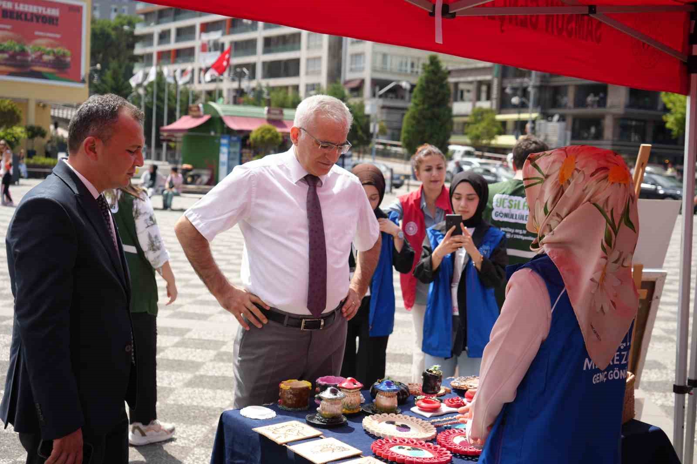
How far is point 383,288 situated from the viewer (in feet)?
17.0

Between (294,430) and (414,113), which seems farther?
(414,113)

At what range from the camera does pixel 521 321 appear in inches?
88.3

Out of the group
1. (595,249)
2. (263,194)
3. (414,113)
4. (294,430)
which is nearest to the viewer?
(595,249)

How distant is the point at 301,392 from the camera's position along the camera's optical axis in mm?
3133

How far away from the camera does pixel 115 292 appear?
258 cm

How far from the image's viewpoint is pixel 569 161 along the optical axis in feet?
7.61

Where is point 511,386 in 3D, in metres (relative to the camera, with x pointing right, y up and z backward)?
(0.49, -0.47, -2.26)

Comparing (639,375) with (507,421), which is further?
(639,375)

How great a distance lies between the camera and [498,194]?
541cm

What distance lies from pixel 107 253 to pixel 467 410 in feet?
5.08

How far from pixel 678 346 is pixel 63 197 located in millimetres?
3335

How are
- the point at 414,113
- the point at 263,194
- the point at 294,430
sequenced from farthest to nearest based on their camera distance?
1. the point at 414,113
2. the point at 263,194
3. the point at 294,430

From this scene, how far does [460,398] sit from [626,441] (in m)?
0.76

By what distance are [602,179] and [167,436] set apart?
374cm

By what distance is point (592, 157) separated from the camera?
91.2 inches

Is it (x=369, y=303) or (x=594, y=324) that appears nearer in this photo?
(x=594, y=324)

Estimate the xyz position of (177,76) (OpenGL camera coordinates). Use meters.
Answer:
(-12.07, 10.94, -52.41)

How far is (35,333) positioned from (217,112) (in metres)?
36.2

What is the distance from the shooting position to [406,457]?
261cm

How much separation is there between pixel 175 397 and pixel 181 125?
113 feet

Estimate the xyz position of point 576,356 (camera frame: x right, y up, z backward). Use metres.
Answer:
(0.69, -0.38, -2.25)

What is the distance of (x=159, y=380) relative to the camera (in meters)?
6.47
